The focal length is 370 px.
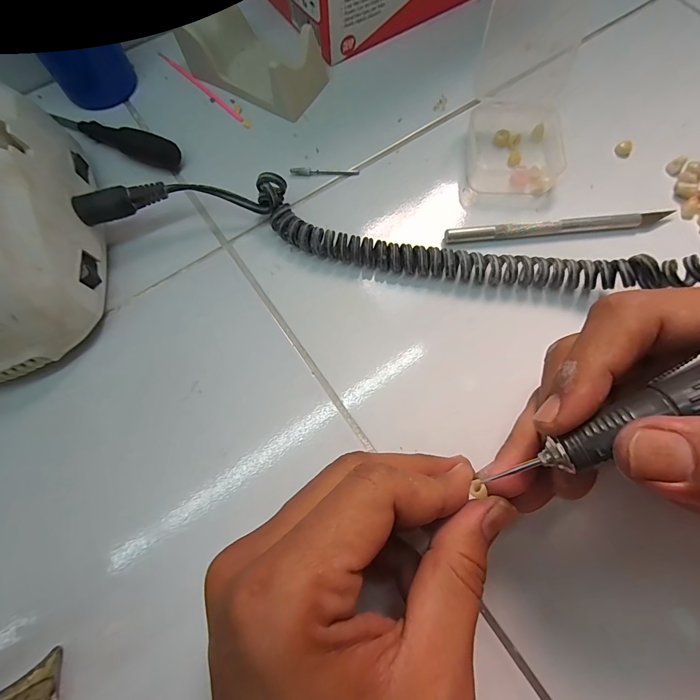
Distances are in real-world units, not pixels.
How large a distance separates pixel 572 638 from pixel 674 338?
5.42 inches

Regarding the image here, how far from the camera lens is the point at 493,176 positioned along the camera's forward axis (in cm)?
23.8

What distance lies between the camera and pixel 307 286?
8.60 inches

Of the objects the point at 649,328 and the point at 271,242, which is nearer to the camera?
the point at 649,328

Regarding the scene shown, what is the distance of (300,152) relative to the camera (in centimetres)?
24.7

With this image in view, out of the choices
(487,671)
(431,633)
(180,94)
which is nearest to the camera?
(431,633)

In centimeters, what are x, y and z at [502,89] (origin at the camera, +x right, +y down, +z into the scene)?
(9.6, -16.4, 23.3)

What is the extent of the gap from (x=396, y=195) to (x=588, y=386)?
0.172 m

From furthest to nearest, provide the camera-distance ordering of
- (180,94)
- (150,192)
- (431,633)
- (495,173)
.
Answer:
(180,94) > (495,173) > (150,192) > (431,633)

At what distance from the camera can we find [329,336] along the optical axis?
0.211 metres

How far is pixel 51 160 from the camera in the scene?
0.191 meters

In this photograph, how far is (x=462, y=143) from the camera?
0.782ft

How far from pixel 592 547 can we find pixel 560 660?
4.9 centimetres

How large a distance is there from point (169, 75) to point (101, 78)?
44 millimetres

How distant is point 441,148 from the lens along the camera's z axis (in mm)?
241

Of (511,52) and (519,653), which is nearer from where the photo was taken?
(519,653)

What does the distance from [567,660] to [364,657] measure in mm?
115

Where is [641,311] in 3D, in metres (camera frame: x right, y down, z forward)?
(0.095, -0.013, 0.121)

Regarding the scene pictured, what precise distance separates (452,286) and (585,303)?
0.076 metres

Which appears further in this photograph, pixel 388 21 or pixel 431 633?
pixel 388 21

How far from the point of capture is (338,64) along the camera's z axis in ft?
0.879

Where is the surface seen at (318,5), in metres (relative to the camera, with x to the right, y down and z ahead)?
(-0.021, -0.225, 0.242)

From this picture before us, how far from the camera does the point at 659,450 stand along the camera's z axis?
4.10 inches
